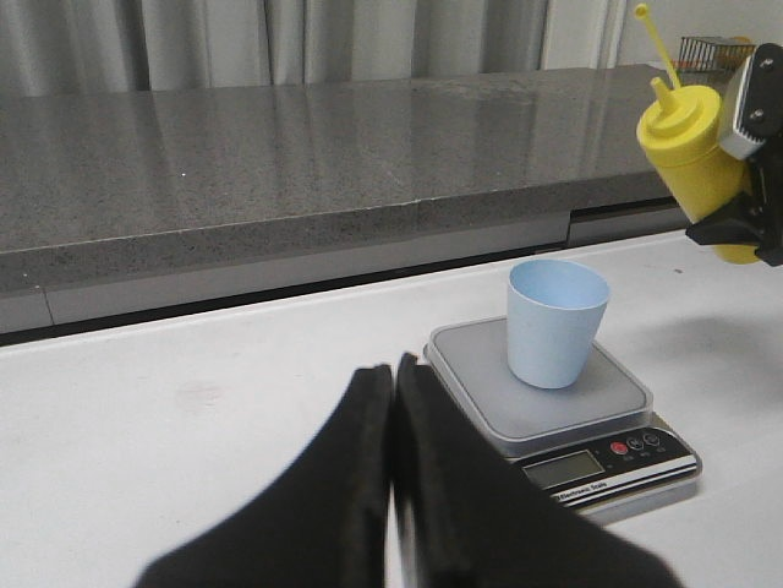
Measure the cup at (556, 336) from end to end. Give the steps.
Actual size ≈ 10.1 cm
Edges: (555, 388), (559, 260)
Apparent size = √((559 − 555)² + (388 − 260)²) = 128 px
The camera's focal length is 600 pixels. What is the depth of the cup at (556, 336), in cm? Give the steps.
Depth = focal length × actual size / apparent size = 600 × 10.1 / 128 = 47.3 cm
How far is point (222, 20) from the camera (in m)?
1.060
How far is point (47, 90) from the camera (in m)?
1.026
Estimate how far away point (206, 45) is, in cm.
108.5
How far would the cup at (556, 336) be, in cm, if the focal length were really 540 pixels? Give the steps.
Depth = focal length × actual size / apparent size = 540 × 10.1 / 128 = 42.6 cm
